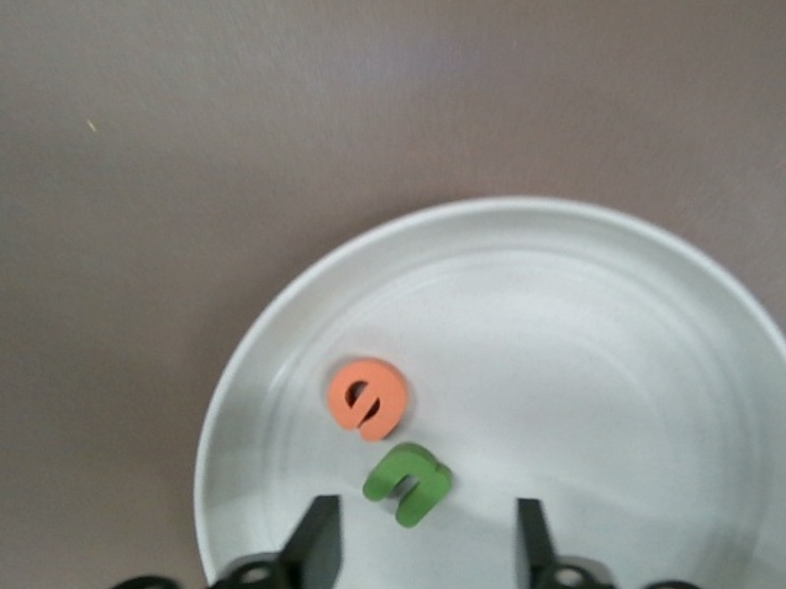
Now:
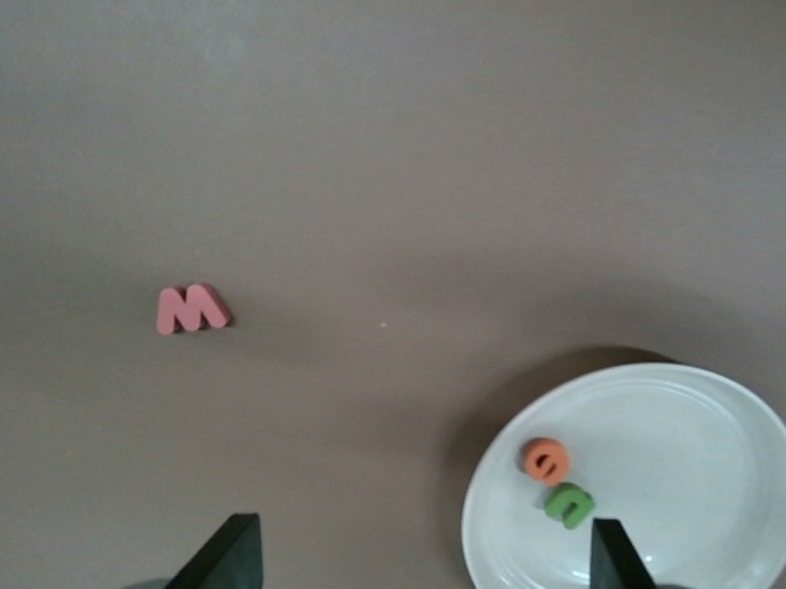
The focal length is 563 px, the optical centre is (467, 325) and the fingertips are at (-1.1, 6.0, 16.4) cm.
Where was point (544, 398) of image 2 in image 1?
[335, 254]
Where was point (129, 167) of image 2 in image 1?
out of view
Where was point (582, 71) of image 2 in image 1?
out of view
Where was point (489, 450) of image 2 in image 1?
[244, 344]
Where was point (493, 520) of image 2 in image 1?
[282, 508]
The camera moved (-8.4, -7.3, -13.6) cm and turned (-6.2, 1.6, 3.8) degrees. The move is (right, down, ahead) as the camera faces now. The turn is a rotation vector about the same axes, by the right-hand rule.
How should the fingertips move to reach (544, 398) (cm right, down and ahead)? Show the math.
Match in image 1: (335, 254)
Lens distortion: small
With the camera's turn undone = (335, 254) rotated by (6.2, -1.6, -3.8) degrees = (309, 200)
Parallax in x = 309 - 544 = -235 px
Pixels from centre = 309 - 467 = -158 px
Depth = (focal length × move right - pixels from centre × move ahead) / parallax = (563 × (-8.4) - (-158) × (-13.6)) / (-235) = (-4729.2 - 2148.8) / (-235) = -6878 / (-235) = 29.3 cm
Right of the camera = (x - centre x) × depth / focal length = (544 - 467) × 29.3 / 563 = 4.0 cm
Down from the camera = (y - centre y) × depth / focal length = (398 - 325) × 29.3 / 563 = 3.8 cm
From the fingertips = (right, down, depth) - fingertips = (4.0, 3.8, 29.3) - (-1.1, 6.0, 16.4) = (5.1, -2.2, 12.9) cm
Is that point where the fingertips would close? no
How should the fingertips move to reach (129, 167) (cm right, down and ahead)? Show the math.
Match in image 1: out of view, so can't triangulate
Depth by eye ≈ 27.7 cm
Right of the camera ≈ -16.8 cm
Down from the camera ≈ -7.9 cm
From the fingertips = (right, down, depth) - fingertips = (-16.8, -7.9, 27.7) - (-1.1, 6.0, 16.4) = (-15.7, -13.9, 11.3) cm
Is that point where the fingertips would close? no
